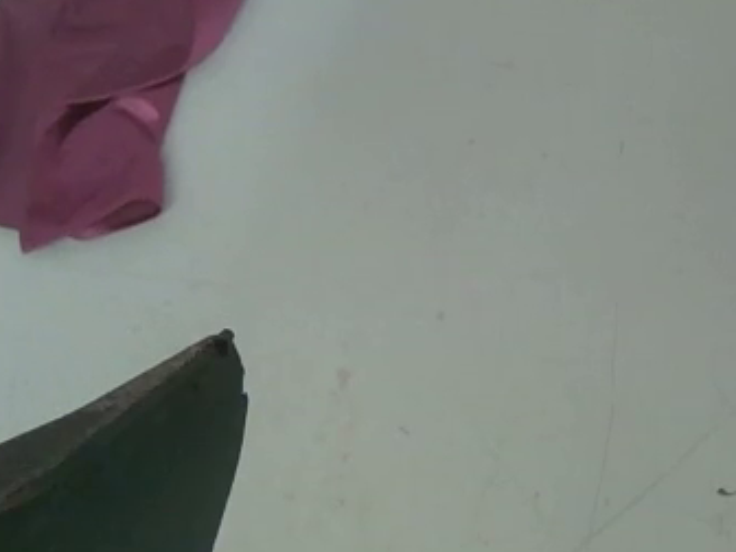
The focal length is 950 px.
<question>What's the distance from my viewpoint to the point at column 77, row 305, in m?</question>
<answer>Looks like 0.69 m.</answer>
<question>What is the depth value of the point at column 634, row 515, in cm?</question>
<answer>49 cm or so.</answer>
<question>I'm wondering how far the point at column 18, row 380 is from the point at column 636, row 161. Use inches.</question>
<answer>~17 in</answer>
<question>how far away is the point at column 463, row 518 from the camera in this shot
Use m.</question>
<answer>Maybe 0.53 m.</answer>
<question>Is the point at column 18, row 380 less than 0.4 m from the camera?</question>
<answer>no</answer>
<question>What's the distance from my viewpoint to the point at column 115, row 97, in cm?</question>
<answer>I'd say 77 cm.</answer>
